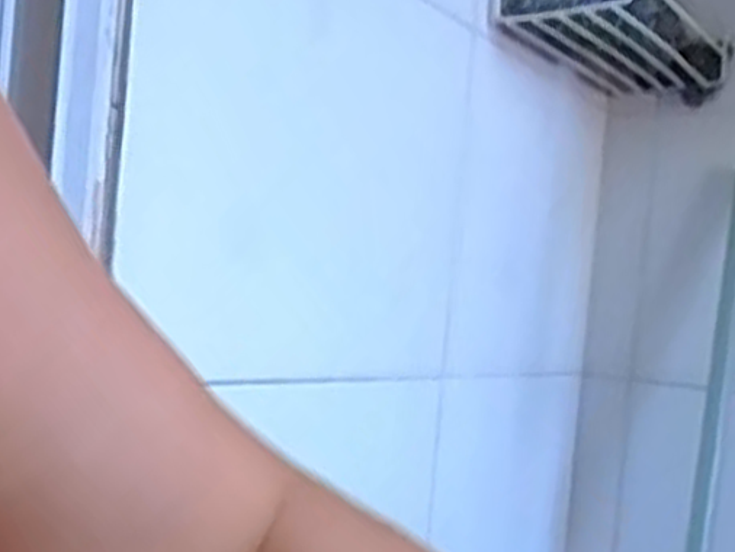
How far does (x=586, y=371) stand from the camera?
3.371 ft

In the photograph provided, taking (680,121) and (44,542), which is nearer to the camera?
(44,542)

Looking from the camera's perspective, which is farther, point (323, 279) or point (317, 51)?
point (323, 279)

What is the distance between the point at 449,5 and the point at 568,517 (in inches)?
21.10

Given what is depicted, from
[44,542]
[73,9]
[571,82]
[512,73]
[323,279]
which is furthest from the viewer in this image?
[571,82]

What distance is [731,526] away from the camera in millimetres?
1055

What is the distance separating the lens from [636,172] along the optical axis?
1039 millimetres

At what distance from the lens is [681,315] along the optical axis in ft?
3.175

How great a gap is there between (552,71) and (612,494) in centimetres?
40.7

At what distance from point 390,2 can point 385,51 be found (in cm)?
3.6

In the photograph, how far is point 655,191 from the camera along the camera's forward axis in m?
1.025

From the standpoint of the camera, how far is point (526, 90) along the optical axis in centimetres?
87.0

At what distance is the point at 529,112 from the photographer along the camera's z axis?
870 mm

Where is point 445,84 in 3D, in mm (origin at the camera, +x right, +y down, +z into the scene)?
(56, -135, 776)

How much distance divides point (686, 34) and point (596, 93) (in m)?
0.095

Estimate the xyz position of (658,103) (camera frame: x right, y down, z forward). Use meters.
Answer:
(0.274, -0.163, 1.013)

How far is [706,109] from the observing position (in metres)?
0.979

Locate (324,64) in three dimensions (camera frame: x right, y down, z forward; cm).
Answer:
(-2.6, -13.2, 69.2)

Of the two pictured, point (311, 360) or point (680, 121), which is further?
point (680, 121)

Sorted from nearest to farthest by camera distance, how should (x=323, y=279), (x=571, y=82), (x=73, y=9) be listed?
(x=73, y=9) → (x=323, y=279) → (x=571, y=82)

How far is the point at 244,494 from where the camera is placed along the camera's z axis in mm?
348

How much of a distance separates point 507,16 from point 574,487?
47.5 cm
